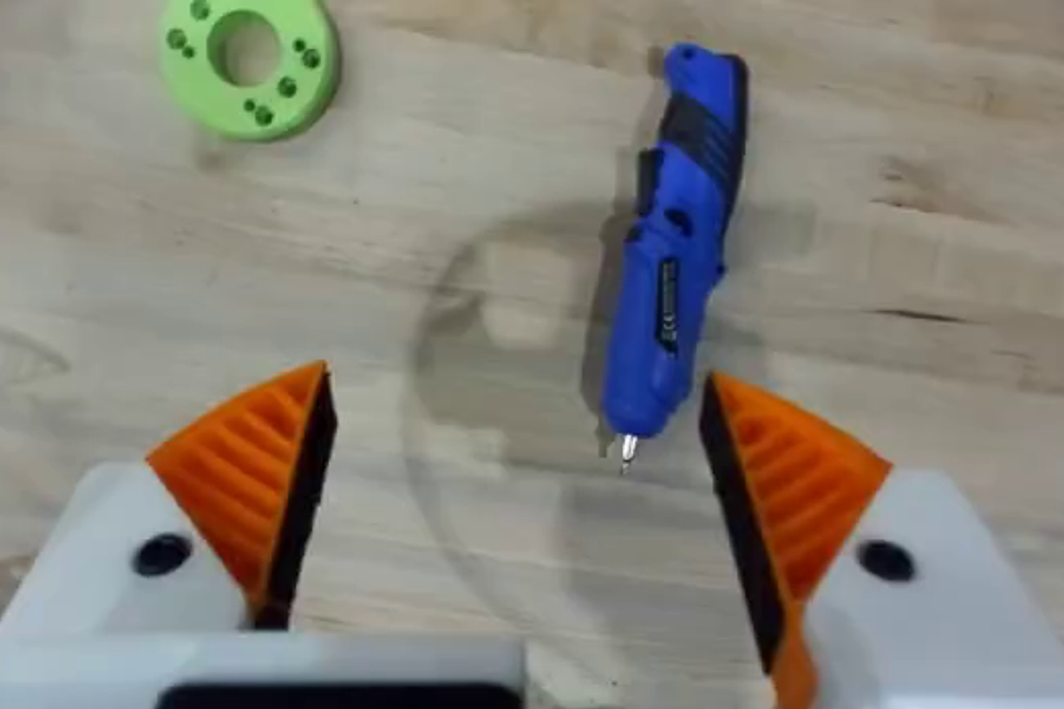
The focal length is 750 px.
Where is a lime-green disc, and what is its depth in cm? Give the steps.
Position in the image: (266, 111)
Edges: (164, 69), (337, 69)
Apparent size = 337 − 164 = 173 px
Real size ≈ 8.8 cm
Depth = focal length × real size ÷ apparent size = 750 × 8.8 ÷ 173 = 38.2 cm
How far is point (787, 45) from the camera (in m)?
0.407
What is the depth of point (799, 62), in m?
0.408
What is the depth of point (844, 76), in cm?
41.0
